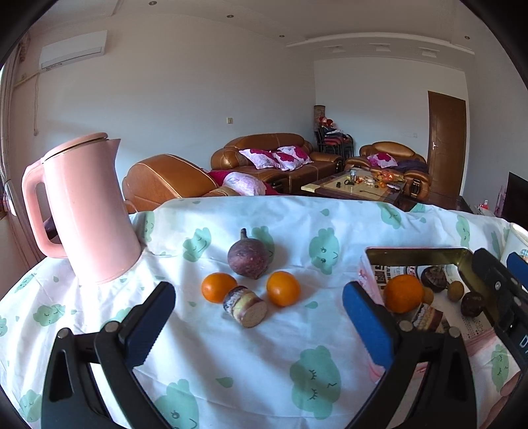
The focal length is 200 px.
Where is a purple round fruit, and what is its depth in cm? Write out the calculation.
Position in the image: (247, 258)
Edges: (232, 245), (265, 271)
Apparent size = √((265 − 232)² + (271 − 245)²) = 42 px
Physical size ≈ 5.1 cm
Distance = focal length × physical size / apparent size = 200 × 5.1 / 42 = 24.3 cm
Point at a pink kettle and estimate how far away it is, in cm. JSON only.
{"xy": [84, 208], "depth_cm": 20.0}
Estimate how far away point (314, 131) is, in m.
4.055
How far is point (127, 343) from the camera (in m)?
0.054
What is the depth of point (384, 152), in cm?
306.8
